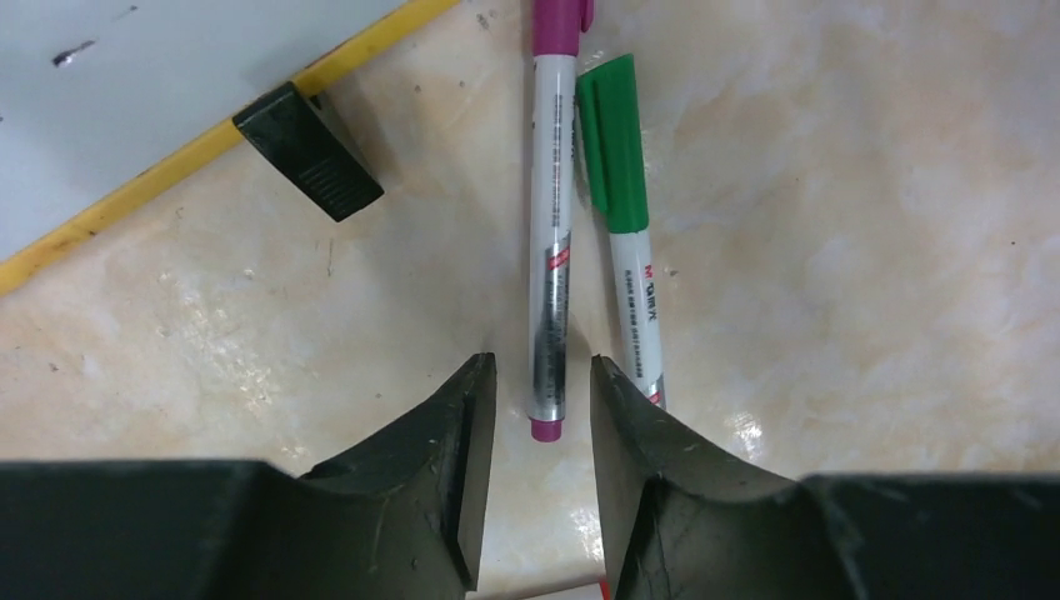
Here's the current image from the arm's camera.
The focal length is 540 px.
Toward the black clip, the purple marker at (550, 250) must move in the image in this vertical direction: up.
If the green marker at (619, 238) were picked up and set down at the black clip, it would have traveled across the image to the left.
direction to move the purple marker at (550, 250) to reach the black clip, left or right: left
